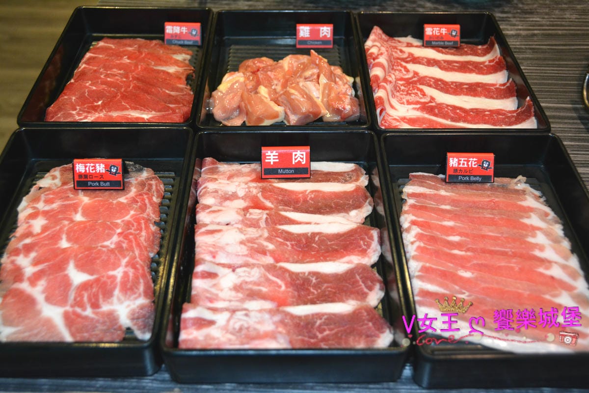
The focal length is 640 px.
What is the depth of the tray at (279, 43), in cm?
80.9
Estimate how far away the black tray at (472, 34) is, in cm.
80.9
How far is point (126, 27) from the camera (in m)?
0.785
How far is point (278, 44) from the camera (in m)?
0.784
